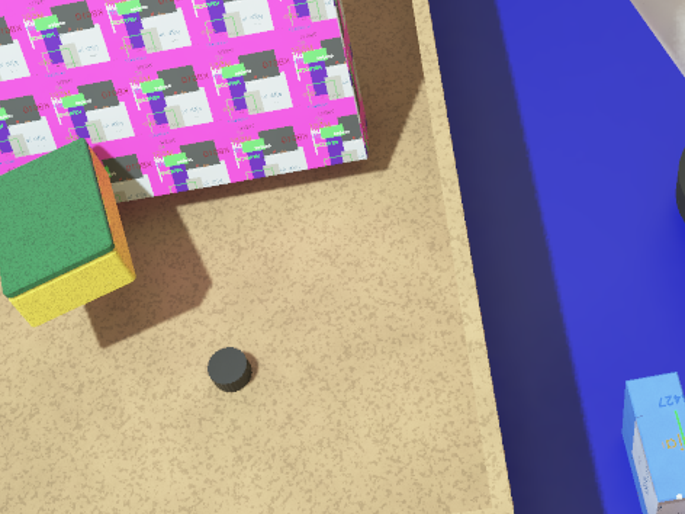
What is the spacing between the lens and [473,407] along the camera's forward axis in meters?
0.701

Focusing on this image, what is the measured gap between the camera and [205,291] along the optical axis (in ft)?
2.557

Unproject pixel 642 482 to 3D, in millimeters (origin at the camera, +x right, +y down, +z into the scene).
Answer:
(167, 126, 627)

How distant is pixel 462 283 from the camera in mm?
613

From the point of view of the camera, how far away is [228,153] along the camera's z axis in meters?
0.776

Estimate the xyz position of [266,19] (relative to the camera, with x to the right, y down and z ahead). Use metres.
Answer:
(-0.049, -0.154, 0.727)

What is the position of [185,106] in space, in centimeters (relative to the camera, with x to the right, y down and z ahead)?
(-10.6, -10.1, 75.9)

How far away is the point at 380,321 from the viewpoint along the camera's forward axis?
2.437 feet

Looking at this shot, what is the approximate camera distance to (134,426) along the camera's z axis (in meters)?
0.738

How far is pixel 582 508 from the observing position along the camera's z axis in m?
0.661

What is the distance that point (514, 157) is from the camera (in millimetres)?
791

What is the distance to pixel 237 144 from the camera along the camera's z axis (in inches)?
30.41
